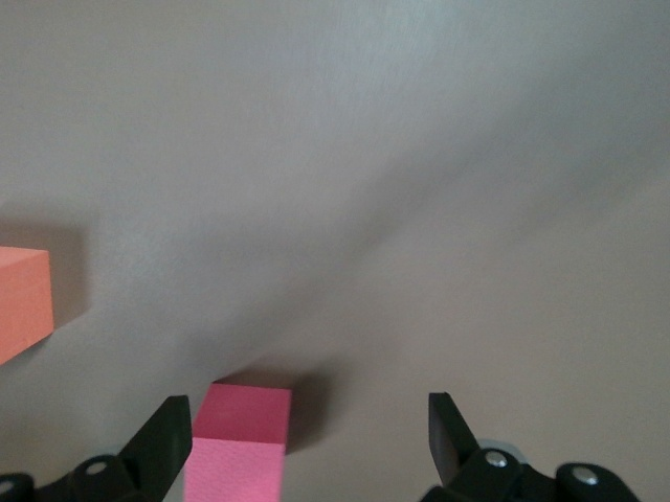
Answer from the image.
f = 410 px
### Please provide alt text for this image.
A close view from a gripper camera shows two brightly coloured blocks on a plain, softly shadowed surface.

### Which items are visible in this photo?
The photo shows a pink block, an orange block, and the two black fingers of a gripper against a plain grey surface.

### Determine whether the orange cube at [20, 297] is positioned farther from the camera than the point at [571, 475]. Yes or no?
Yes.

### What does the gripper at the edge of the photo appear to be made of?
The gripper appears to be made of black plastic or coated metal, with metallic fasteners.

